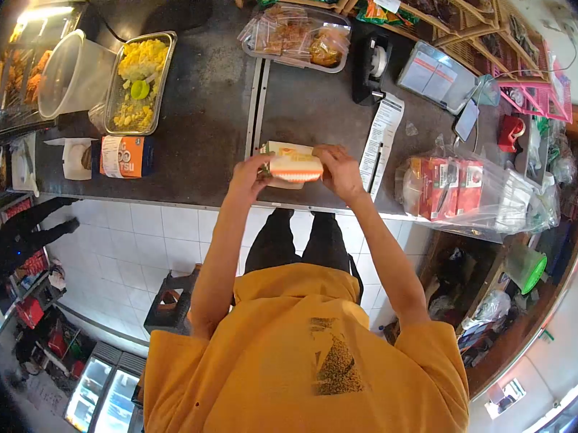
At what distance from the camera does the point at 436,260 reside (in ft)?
5.238

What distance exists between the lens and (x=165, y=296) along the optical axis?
1393 mm

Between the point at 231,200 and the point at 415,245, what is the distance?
1.938 metres

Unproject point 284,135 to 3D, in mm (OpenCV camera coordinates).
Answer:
(-13, -212, 559)

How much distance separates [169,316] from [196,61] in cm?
123.6

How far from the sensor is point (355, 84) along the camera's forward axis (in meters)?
0.520

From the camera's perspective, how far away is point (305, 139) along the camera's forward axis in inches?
22.19

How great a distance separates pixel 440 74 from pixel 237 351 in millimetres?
795

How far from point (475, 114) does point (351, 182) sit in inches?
24.33

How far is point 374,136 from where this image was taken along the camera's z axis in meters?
0.562

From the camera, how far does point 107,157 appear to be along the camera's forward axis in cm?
45.1

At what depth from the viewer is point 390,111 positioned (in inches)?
20.74

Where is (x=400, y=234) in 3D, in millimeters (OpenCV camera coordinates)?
(883, 144, 1617)

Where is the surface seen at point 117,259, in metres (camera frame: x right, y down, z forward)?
(-1.539, 0.380, 1.521)

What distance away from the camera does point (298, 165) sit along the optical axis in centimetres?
45.2

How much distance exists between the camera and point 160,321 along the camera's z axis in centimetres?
101.0

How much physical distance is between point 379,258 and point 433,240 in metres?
1.627

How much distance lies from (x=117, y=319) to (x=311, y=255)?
2.167m
